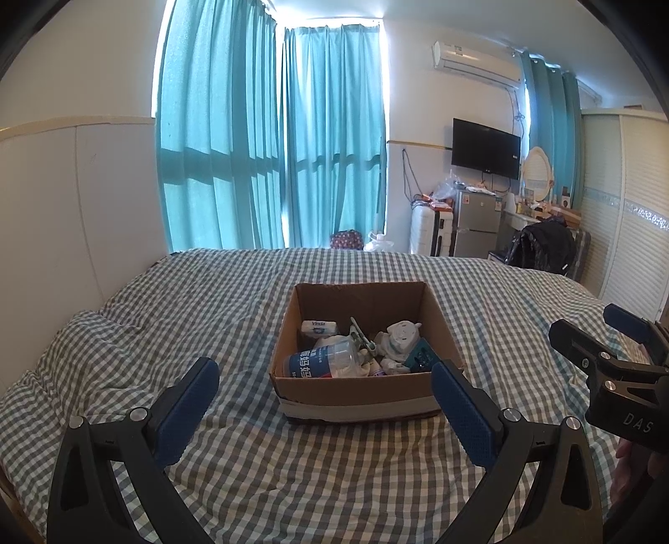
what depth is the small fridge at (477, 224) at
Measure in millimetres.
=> ~1712 millimetres
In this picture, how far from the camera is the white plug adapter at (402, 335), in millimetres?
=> ~366 millimetres
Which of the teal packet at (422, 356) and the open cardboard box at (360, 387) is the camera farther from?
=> the teal packet
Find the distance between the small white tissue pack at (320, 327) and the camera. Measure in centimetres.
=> ~37.4 centimetres
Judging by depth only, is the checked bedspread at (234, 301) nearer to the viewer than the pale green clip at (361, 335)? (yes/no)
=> no
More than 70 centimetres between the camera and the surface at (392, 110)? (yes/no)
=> yes
